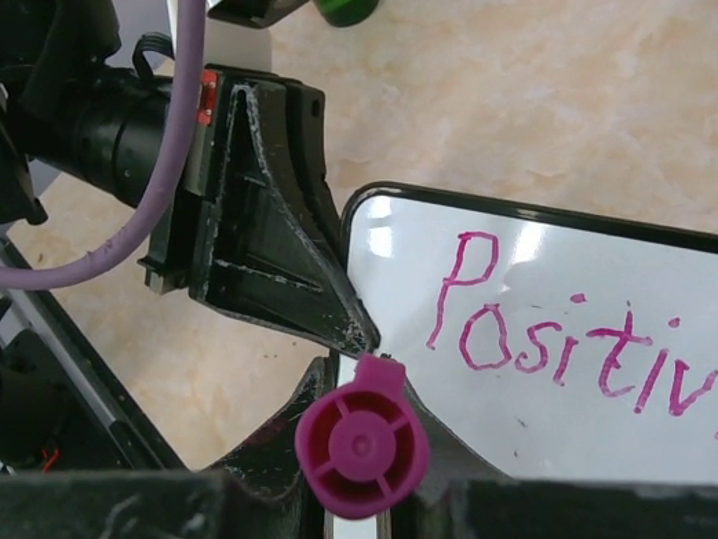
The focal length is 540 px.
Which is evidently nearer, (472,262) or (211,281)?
(472,262)

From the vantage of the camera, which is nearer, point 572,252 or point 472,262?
point 572,252

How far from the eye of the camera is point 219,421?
14.71 inches

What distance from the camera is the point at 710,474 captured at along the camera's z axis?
168 mm

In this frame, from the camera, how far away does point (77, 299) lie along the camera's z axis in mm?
490

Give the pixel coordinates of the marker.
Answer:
[363, 450]

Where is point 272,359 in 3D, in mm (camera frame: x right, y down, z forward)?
(-61, 63, 381)

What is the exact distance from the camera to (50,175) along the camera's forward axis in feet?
1.971

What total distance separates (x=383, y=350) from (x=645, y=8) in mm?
344

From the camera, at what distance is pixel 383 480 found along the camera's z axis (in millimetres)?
71

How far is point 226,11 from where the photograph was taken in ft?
0.703

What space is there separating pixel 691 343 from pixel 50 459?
422 millimetres

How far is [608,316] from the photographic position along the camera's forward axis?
18.0cm

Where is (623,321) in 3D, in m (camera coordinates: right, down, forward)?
(0.089, 0.018, 0.177)

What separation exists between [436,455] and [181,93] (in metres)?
0.115

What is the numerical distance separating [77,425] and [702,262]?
0.422m

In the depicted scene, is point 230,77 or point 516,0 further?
point 516,0

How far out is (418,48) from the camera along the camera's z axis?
47.0 centimetres
